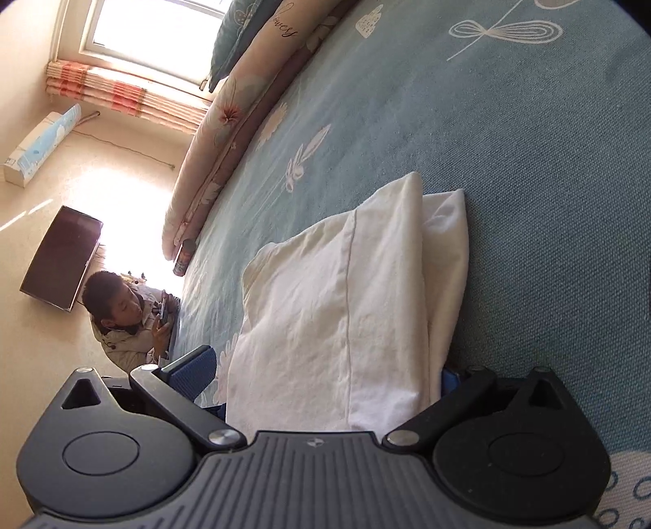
Is the spot at (219, 94) nearer to the point the photo was taken from than the spot at (336, 77)?

no

What's the camera depth reading for the spot at (300, 425) in cm? Roughly is fine.

~17 centimetres

Please report how much more distance separates the camera from the spot at (194, 40) than from the spot at (195, 274). Use cm. Roughly is fine.

~83 centimetres

What's the camera depth reading for the spot at (453, 308) in cm? Roughly is fine.

~12 centimetres

